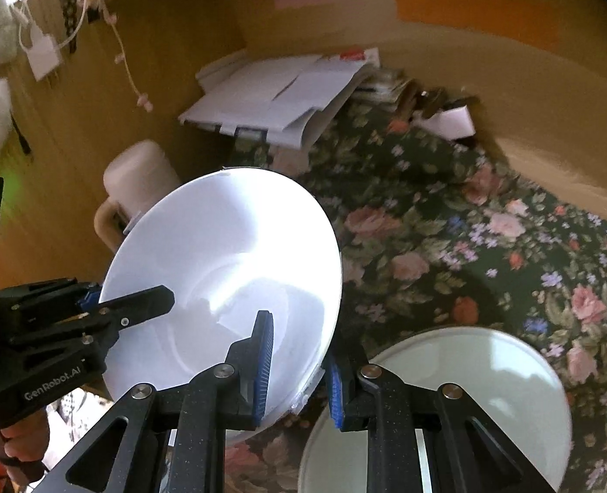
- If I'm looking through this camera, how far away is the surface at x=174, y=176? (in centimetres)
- 27.7 cm
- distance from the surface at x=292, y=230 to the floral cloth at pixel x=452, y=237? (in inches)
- 7.5 in
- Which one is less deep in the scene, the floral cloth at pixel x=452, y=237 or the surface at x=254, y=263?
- The surface at x=254, y=263
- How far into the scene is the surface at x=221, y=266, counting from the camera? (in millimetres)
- 167 mm
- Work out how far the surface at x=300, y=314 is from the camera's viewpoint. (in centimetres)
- 13.2 cm
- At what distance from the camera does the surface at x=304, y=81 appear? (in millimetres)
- 243 mm
